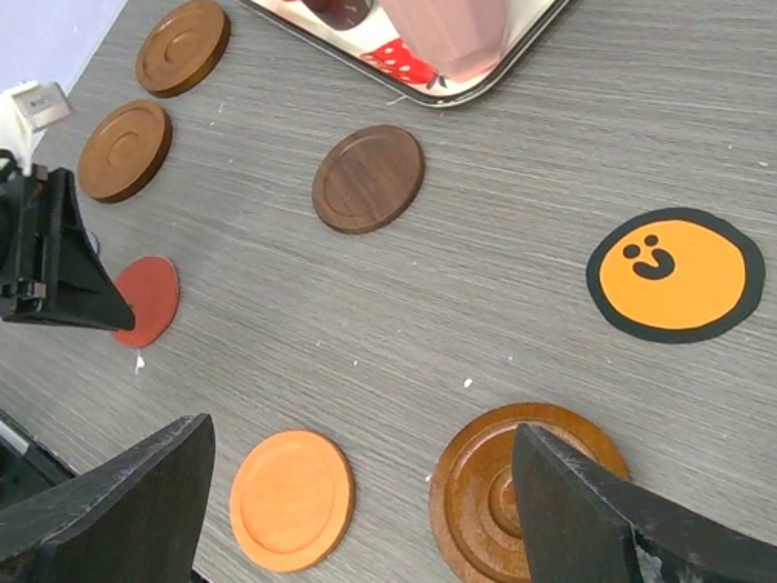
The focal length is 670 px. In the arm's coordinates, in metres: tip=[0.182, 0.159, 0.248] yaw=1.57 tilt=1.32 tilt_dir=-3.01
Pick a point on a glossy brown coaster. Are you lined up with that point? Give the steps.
Glossy brown coaster: pixel (368, 180)
Going straight down, the gripper lands at: (568, 557)
Error right in the image ≈ -0.111 m
Error up in the image ≈ 0.270 m
Image right, in the arm's axes = (cos(yaw), sin(yaw)) = (cos(1.57), sin(1.57)) = (0.001, 1.000)
Image up, in the arm's axes = (-sin(yaw), cos(yaw)) = (-1.000, 0.001)
Move = error right * image right + error up * image up = -0.111 * (0.001, 1.000) + 0.270 * (-1.000, 0.001) = (-0.270, -0.111) m
Target = tip + move = (0.182, 0.159) + (-0.270, -0.111) = (-0.088, 0.048) m
Length of the move = sqrt((-0.270)^2 + (-0.111)^2) = 0.292 m
Lined up (within 0.02 m)? 0.292 >= 0.02, so no
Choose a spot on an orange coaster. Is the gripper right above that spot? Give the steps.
Orange coaster: pixel (291, 493)
Going straight down, the gripper lands at: (568, 557)
Error right in the image ≈ -0.167 m
Error up in the image ≈ 0.048 m
Image right, in the arm's axes = (cos(yaw), sin(yaw)) = (cos(1.57), sin(1.57)) = (0.001, 1.000)
Image up, in the arm's axes = (-sin(yaw), cos(yaw)) = (-1.000, 0.001)
Move = error right * image right + error up * image up = -0.167 * (0.001, 1.000) + 0.048 * (-1.000, 0.001) = (-0.048, -0.167) m
Target = tip + move = (0.182, 0.159) + (-0.048, -0.167) = (0.134, -0.008) m
Length of the move = sqrt((-0.048)^2 + (-0.167)^2) = 0.174 m
Lined up (within 0.02 m)? 0.174 >= 0.02, so no
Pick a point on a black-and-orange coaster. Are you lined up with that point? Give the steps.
Black-and-orange coaster: pixel (676, 266)
Going straight down, the gripper lands at: (568, 557)
Error right in the image ≈ 0.077 m
Error up in the image ≈ 0.153 m
Image right, in the arm's axes = (cos(yaw), sin(yaw)) = (cos(1.57), sin(1.57)) = (0.001, 1.000)
Image up, in the arm's axes = (-sin(yaw), cos(yaw)) = (-1.000, 0.001)
Move = error right * image right + error up * image up = 0.077 * (0.001, 1.000) + 0.153 * (-1.000, 0.001) = (-0.153, 0.077) m
Target = tip + move = (0.182, 0.159) + (-0.153, 0.077) = (0.029, 0.236) m
Length of the move = sqrt((-0.153)^2 + 0.077^2) = 0.171 m
Lined up (within 0.02 m)? 0.171 >= 0.02, so no
